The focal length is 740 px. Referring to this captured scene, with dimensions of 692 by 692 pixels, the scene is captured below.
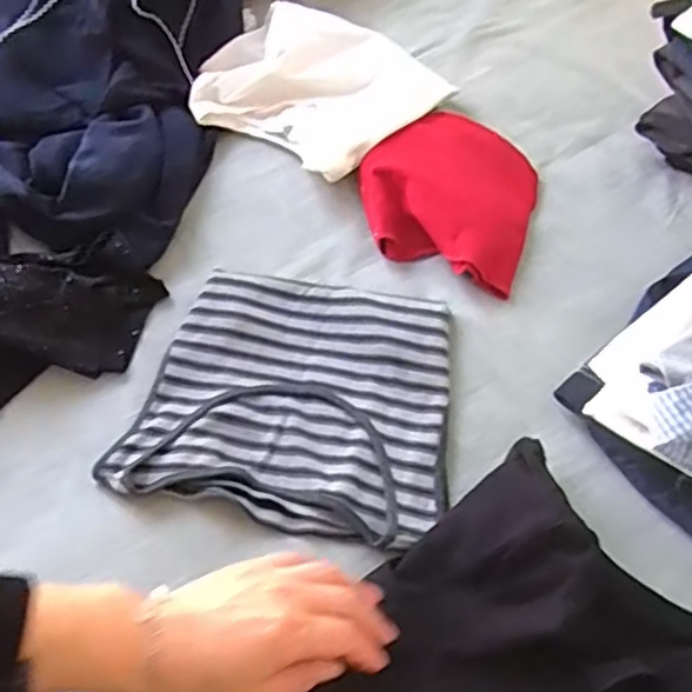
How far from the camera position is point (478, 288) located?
671 mm

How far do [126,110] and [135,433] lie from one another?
0.373 meters

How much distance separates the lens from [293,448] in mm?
571

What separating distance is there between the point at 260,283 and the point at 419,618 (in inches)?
12.73

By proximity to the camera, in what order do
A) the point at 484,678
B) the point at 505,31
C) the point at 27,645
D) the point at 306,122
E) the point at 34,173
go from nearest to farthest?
the point at 27,645 < the point at 484,678 < the point at 34,173 < the point at 306,122 < the point at 505,31

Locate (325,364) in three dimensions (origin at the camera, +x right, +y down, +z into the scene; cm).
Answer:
(-1.7, 1.5, 62.5)

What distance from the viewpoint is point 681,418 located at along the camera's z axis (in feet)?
1.582

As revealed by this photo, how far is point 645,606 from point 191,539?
1.001ft

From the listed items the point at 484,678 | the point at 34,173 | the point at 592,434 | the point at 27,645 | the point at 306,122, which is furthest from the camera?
the point at 306,122

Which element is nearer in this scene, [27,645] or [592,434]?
[27,645]

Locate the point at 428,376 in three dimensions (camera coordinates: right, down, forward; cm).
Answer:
(6.8, 2.4, 60.3)

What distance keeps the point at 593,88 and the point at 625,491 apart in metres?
0.521

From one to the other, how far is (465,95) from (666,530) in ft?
1.730

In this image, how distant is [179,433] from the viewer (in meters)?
0.573

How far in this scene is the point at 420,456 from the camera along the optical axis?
560mm

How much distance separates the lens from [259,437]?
0.576 m

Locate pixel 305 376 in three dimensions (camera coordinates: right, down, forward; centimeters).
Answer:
(-3.4, 2.5, 61.7)

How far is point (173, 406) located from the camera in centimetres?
59.3

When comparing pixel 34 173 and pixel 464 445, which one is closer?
pixel 464 445

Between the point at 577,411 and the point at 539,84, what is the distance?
18.85 inches

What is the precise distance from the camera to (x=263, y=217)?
741mm

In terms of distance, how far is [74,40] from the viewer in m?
0.824

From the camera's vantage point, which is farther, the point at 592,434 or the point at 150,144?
the point at 150,144
